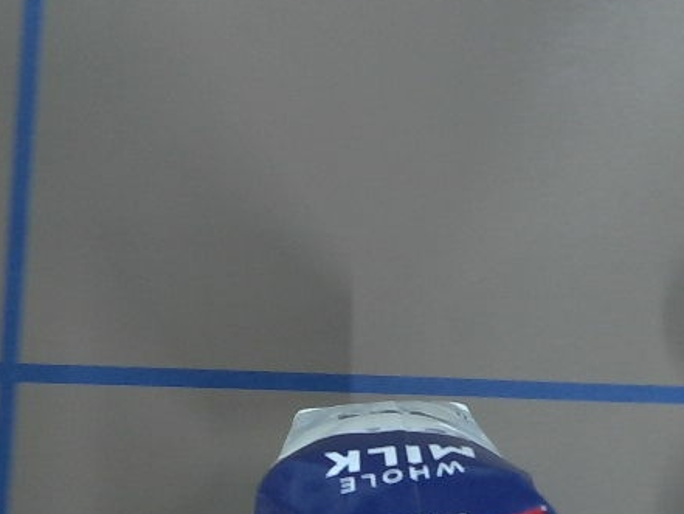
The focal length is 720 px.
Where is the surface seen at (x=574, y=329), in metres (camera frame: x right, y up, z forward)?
(0.132, -0.041, 0.404)

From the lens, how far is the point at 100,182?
39.6cm

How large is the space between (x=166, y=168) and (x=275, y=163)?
0.193ft

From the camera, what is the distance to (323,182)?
400 mm

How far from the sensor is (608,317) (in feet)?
1.329

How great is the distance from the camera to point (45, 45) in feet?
1.302

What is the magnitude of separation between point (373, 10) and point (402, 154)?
81mm

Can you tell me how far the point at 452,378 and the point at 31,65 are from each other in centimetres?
28.5

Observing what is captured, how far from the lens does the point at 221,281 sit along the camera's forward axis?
1.304 ft

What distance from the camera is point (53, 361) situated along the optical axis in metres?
0.394

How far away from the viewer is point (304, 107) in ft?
1.315

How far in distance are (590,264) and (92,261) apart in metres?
0.276

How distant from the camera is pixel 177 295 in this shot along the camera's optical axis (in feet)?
1.301

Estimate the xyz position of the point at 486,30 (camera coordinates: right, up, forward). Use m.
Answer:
(0.081, 0.127, 0.405)

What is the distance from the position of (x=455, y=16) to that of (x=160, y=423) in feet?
0.910

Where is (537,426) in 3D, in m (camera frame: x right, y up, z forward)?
(0.110, -0.096, 0.402)

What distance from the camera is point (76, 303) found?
1.295 ft

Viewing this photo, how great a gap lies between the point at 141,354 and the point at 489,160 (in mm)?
220
